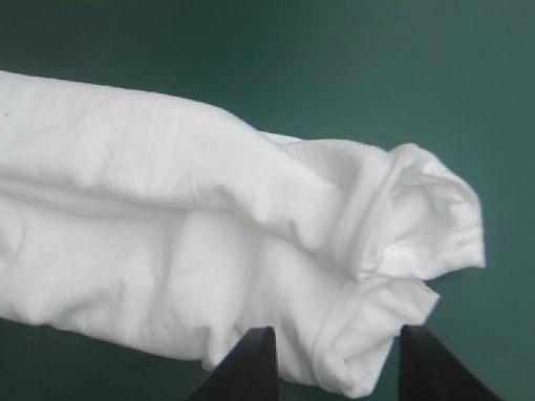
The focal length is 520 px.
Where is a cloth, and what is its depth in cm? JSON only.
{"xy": [163, 228], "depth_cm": 24.8}
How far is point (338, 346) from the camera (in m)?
0.235
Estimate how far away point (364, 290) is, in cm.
24.2
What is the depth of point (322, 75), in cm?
27.8
